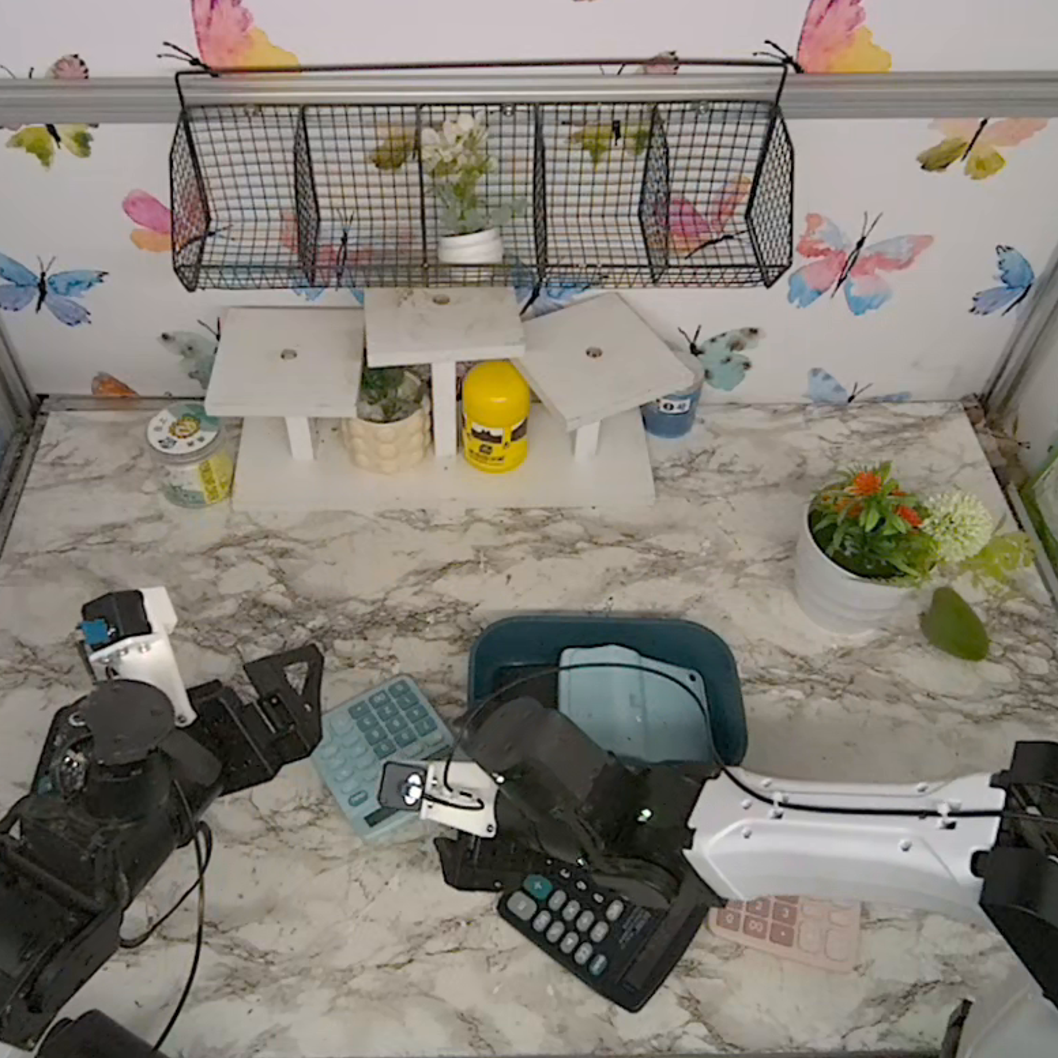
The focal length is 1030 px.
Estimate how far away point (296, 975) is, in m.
0.828
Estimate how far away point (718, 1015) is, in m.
0.812
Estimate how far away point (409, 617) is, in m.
1.045
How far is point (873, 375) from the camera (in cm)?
122.9
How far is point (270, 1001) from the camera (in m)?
0.817
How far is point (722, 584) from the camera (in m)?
1.075
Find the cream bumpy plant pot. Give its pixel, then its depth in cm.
(392, 418), 113.0 cm
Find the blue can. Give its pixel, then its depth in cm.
(671, 417), 117.4 cm
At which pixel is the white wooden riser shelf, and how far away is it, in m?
(477, 402), 1.087 m
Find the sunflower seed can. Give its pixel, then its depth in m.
(199, 451), 1.080 m
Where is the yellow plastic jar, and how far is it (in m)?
(494, 392), 1.077 m
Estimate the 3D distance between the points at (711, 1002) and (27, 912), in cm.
55.5
